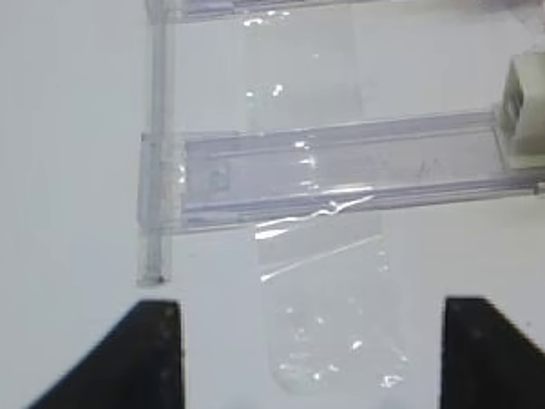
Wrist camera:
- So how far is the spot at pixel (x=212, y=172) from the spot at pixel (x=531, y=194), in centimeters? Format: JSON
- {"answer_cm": 11.7}
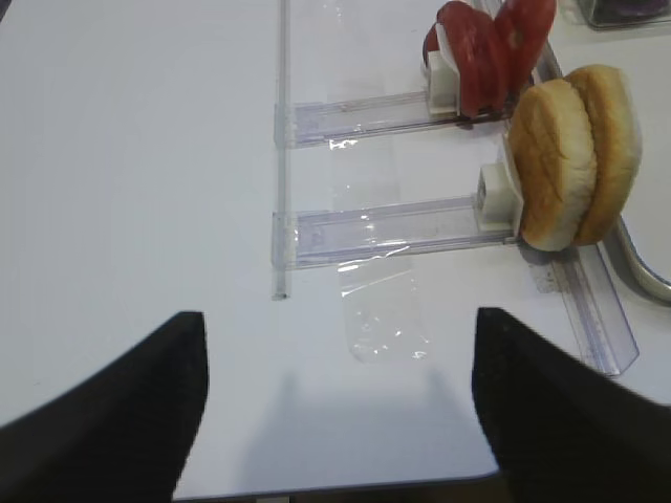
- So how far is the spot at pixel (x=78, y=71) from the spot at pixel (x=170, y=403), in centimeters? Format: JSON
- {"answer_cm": 45.0}
